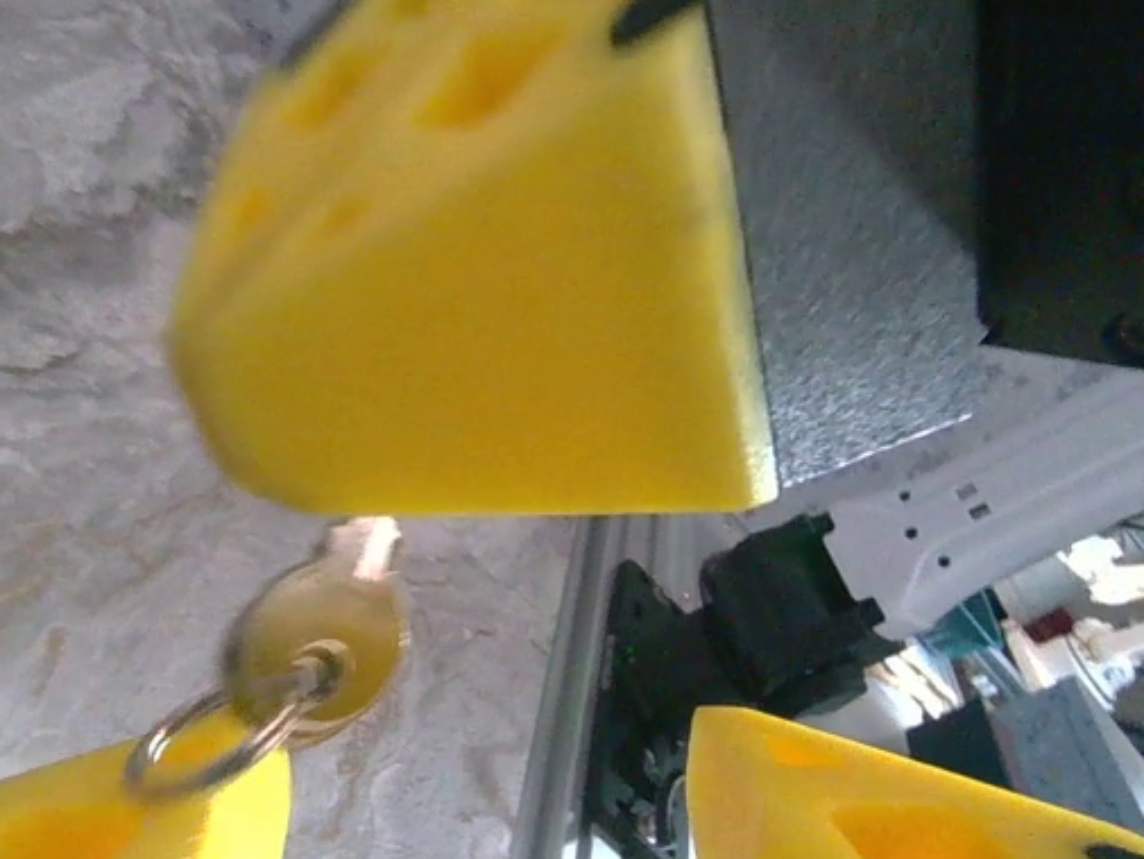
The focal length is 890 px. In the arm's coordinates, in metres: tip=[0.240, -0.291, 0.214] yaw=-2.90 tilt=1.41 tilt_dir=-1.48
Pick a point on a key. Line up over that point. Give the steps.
Key: at (320, 635)
Where the gripper would land: below the picture
Offset right in the picture ≈ -0.028 m
Offset up in the picture ≈ -0.006 m (measured parallel to the ground, though from here the point appears above the landing spot)
Picture right, in the arm's axes = (cos(yaw), sin(yaw)) = (cos(-2.90), sin(-2.90)) = (-0.971, -0.239)
Picture up, in the arm's axes = (-sin(yaw), cos(yaw)) = (0.239, -0.971)
Move = offset right × picture right + offset up × picture up = -0.028 × (-0.971, -0.239) + (-0.006) × (0.239, -0.971) = (0.026, 0.013) m
Target = tip + move = (0.240, -0.291) + (0.026, 0.013) = (0.266, -0.278) m
Length of the move = √(0.026² + 0.013²) = 0.029 m
Lined up to begin with (within 0.02 m)? 0.029 ≥ 0.02, so no
